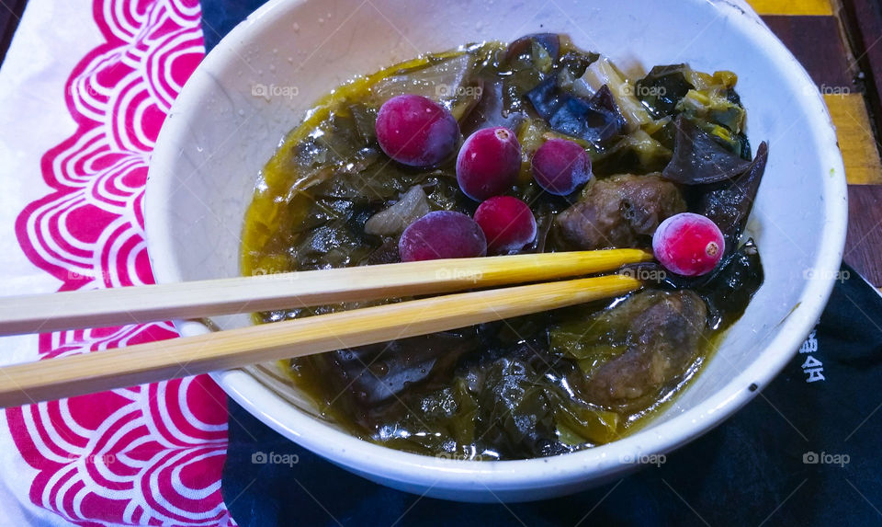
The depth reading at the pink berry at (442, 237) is 15.9 cm.
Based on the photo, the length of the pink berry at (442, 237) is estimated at 1.7 cm.
